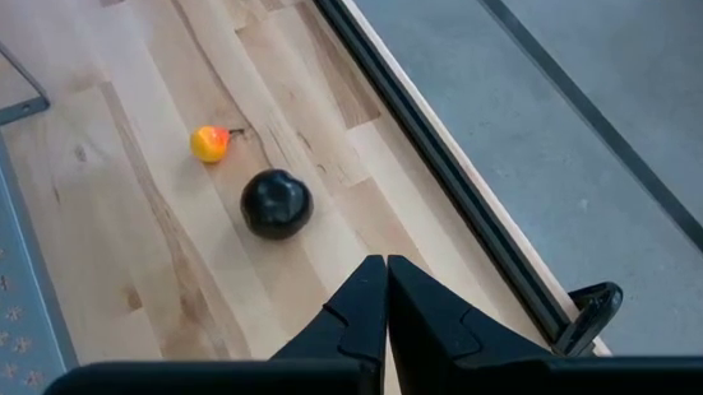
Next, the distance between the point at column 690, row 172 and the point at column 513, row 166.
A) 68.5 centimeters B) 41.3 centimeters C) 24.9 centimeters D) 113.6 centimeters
A
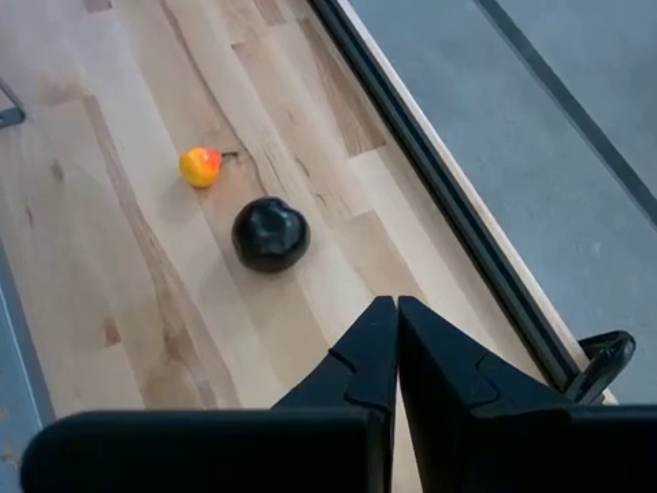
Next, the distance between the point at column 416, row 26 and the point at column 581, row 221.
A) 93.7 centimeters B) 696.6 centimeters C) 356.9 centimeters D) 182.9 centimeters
A
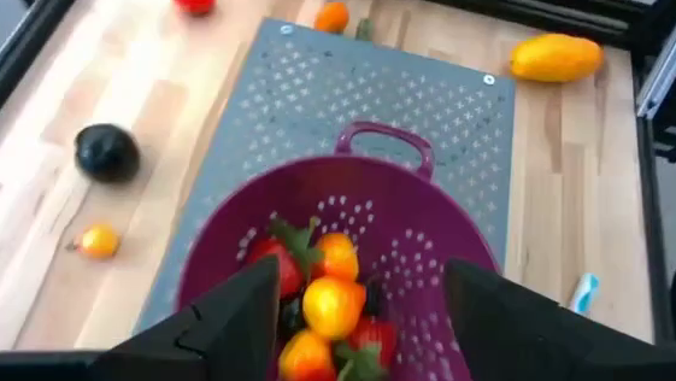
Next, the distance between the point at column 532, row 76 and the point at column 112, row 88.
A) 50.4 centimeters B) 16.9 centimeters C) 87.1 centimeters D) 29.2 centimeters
A
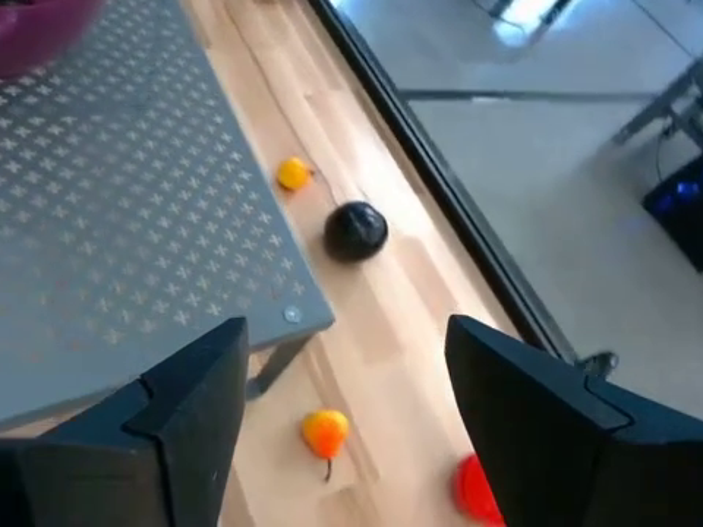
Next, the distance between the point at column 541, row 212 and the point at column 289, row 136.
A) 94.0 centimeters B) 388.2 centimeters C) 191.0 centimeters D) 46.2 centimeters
C
